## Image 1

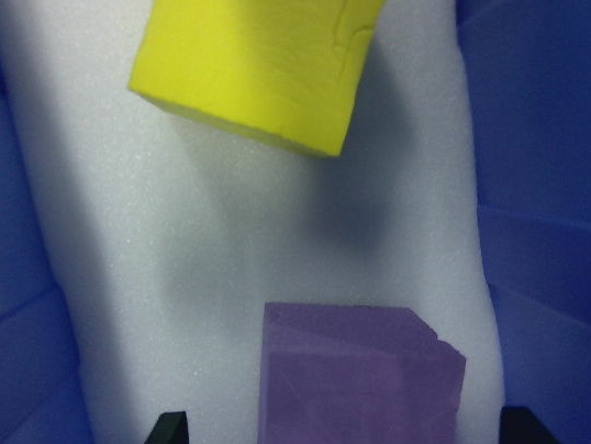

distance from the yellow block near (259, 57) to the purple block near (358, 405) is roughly 10.2 cm
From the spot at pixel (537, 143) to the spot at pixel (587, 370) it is 7.3 cm.
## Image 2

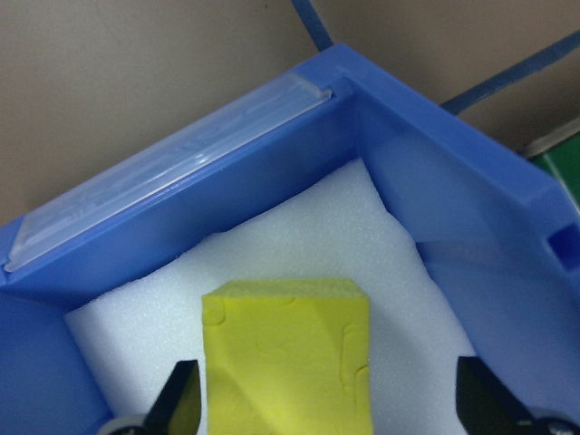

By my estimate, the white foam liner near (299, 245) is 21.1 cm from the camera.
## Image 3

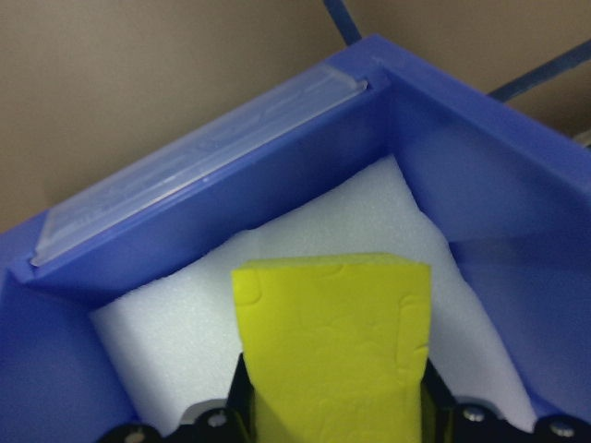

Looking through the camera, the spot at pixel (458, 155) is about 15.1 cm away.
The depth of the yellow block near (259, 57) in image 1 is 13.4 cm.
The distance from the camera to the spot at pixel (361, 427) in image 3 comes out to 12.9 cm.
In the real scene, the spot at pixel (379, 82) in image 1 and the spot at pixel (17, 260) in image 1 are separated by 14.6 cm, point to point.
